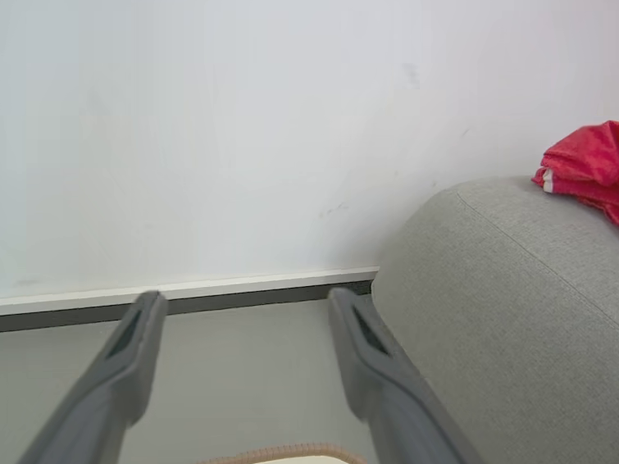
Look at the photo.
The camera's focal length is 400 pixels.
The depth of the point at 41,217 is 507 mm.
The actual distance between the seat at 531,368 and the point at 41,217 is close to 631 mm.
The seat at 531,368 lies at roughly 448 mm from the camera.
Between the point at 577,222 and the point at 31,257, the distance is 721 mm.
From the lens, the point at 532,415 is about 443 mm away.
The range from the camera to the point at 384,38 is 583 mm.
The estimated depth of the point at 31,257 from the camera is 530 mm.
